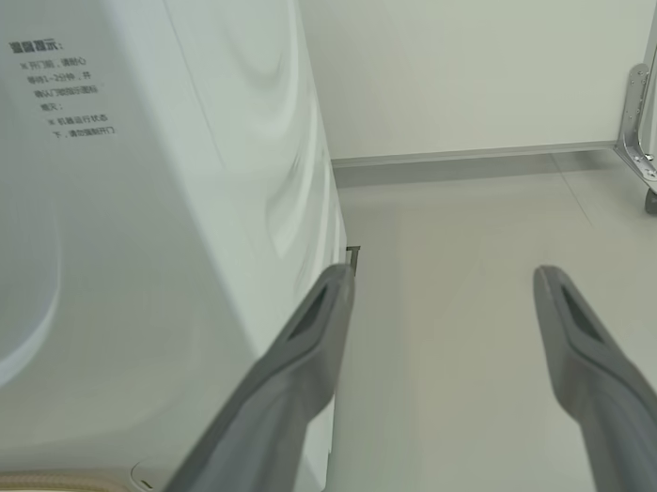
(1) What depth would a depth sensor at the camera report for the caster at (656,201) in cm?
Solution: 78.5
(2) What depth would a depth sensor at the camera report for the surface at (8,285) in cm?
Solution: 33.3
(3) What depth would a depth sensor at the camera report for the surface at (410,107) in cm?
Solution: 91.9
